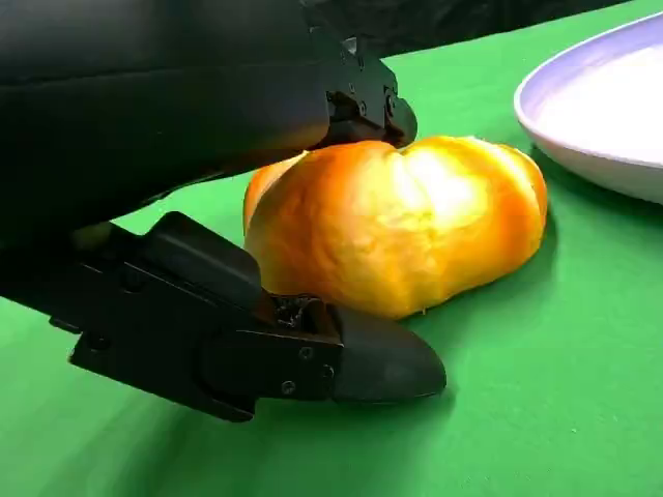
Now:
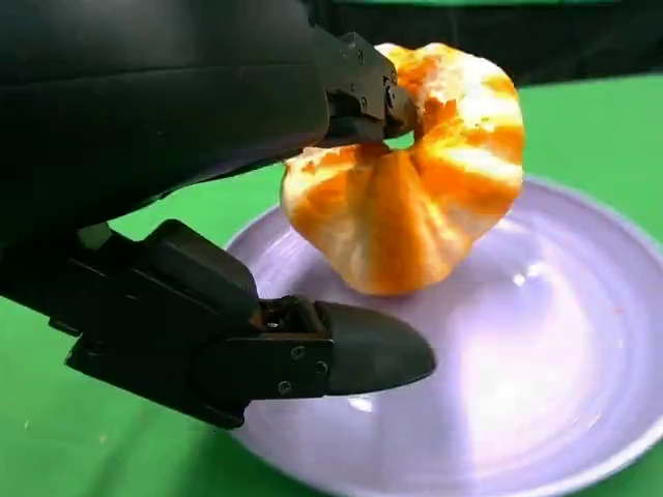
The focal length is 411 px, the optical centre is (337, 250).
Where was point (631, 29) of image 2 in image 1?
out of view
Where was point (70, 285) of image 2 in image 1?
on the gripper
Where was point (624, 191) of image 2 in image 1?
out of view
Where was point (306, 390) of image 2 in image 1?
on the gripper
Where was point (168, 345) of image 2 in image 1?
on the gripper
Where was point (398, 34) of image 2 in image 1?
out of view
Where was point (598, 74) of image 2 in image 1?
out of view
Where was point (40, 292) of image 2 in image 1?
on the gripper
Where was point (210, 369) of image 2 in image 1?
on the gripper
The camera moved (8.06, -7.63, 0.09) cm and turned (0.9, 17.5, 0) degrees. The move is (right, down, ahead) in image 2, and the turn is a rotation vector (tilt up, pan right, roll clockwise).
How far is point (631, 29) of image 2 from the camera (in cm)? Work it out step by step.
Match in image 1: out of view, so can't triangulate
Depth ≈ 66.6 cm
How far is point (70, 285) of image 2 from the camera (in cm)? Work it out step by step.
Match in image 1: it moves with the camera, so can't triangulate
Depth ≈ 7.6 cm
